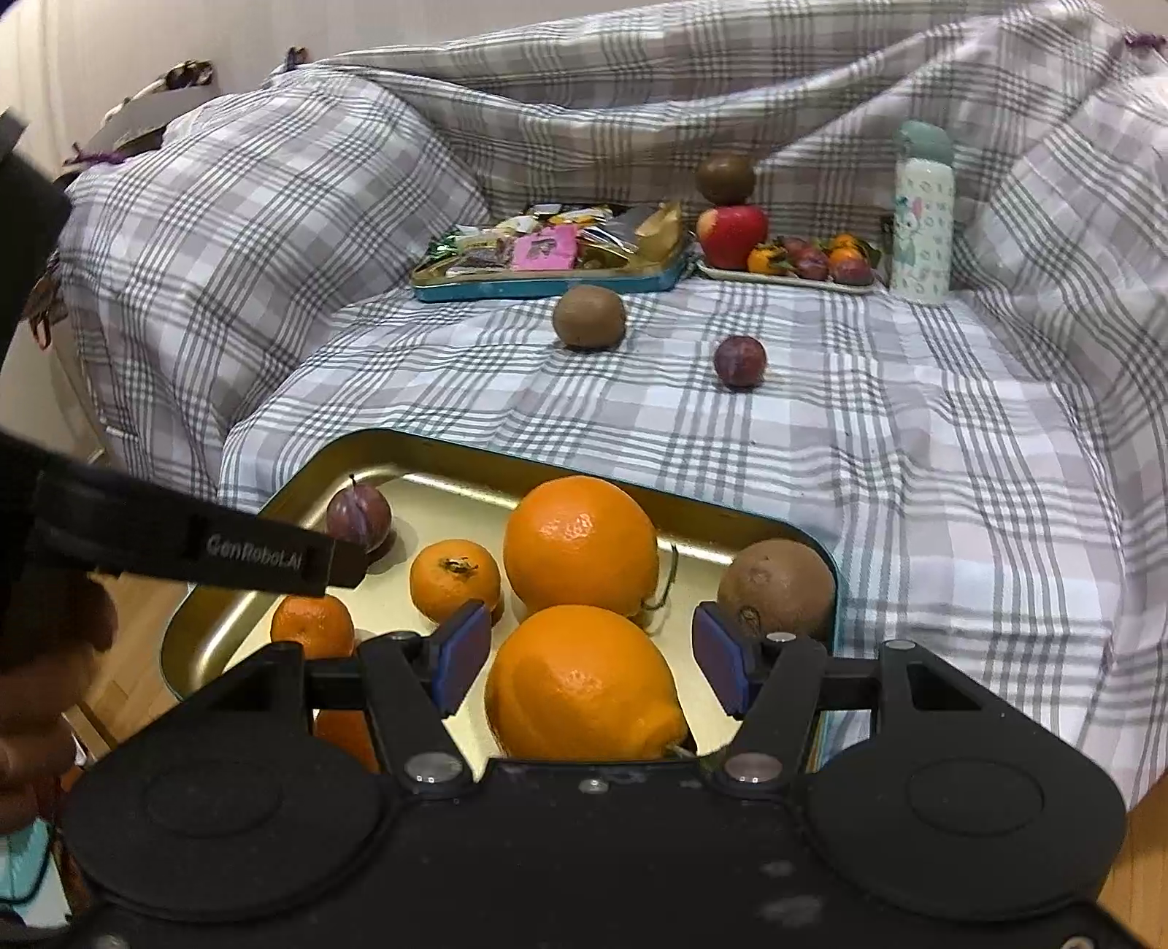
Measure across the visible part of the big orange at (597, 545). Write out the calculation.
Actual size ≈ 6.8 cm
Opposite edges: (504, 542), (656, 548)
Size in pixels = √((656 − 504)² + (548 − 542)²) = 152 px
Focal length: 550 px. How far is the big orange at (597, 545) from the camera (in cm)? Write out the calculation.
Distance = focal length × actual size / size in pixels = 550 × 6.8 / 152 = 24.6 cm
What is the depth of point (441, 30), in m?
0.53
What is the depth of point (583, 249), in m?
0.53
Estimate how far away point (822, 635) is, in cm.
21.7
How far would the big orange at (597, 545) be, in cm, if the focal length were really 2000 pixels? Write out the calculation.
Distance = focal length × actual size / size in pixels = 2000 × 6.8 / 152 = 89.5 cm
